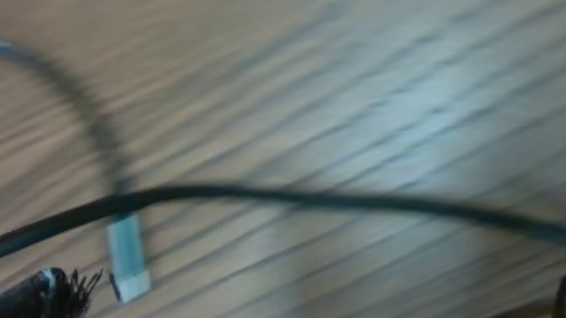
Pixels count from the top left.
For the log: distance between pixel x=490, y=275 and pixel x=63, y=76?
a) 22 inches
b) 7 inches
c) 12 inches
d) 38 inches
Answer:
b
depth of pixel x=490, y=275
a) 4 inches
b) 7 inches
Answer:
b
what's the real distance pixel x=542, y=99 to pixel x=131, y=224
a) 6 inches
b) 3 inches
c) 18 inches
d) 10 inches
Answer:
a
Let me check the distance from pixel x=51, y=15 to pixel x=221, y=116.
a) 4 inches
b) 2 inches
Answer:
a
What's the range from the camera to pixel x=131, y=224?
a) 14 inches
b) 22 inches
c) 8 inches
Answer:
c
